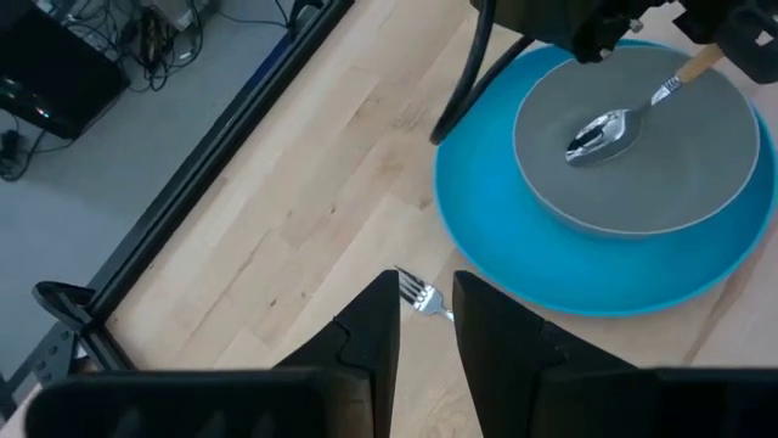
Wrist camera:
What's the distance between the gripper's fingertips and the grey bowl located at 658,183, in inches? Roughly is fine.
12 inches.

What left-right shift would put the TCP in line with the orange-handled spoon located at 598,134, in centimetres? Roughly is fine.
Right: 16 centimetres.

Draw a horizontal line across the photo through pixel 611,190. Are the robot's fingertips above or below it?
Below.

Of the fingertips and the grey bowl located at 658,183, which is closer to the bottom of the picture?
The fingertips.

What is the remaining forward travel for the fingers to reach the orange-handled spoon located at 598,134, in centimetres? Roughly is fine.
24 centimetres.

